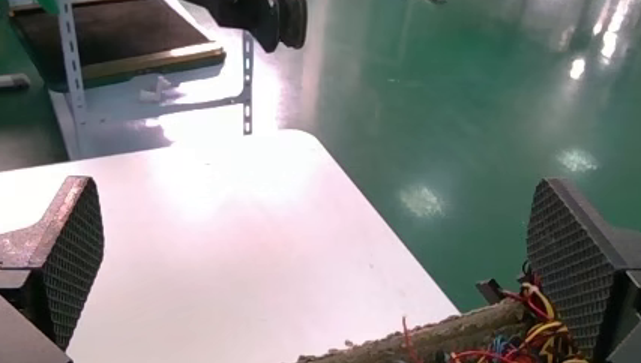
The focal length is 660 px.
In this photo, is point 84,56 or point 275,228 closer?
point 275,228

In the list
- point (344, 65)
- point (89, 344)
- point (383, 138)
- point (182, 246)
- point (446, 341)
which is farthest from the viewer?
point (344, 65)

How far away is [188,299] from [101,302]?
0.350ft

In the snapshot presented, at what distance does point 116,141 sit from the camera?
1696mm

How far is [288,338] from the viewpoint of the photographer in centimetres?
77.0

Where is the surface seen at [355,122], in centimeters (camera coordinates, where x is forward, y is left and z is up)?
(240.8, -12.1, 21.9)

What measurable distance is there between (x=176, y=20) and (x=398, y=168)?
0.858 m

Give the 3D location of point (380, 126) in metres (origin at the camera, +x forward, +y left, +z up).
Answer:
(2.394, -0.212, 0.200)

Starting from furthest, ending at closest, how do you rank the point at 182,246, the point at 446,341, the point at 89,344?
1. the point at 182,246
2. the point at 89,344
3. the point at 446,341

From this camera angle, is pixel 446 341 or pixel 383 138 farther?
pixel 383 138

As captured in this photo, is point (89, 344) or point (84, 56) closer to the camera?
point (89, 344)

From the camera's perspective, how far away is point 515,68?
2890 millimetres

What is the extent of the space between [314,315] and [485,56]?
2.402m

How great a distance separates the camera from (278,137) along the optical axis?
112.0cm

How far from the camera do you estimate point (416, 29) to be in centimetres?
318.8

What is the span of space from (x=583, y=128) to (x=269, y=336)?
2.057 m

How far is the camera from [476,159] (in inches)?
89.11

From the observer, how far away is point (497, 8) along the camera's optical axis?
3482 mm

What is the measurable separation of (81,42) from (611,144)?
184.2 centimetres

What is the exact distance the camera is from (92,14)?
198.4 cm

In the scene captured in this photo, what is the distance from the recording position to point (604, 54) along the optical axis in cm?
308.0

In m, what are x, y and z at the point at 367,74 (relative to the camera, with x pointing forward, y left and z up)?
(2.747, -0.189, 0.450)

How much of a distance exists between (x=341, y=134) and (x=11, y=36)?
155.6cm
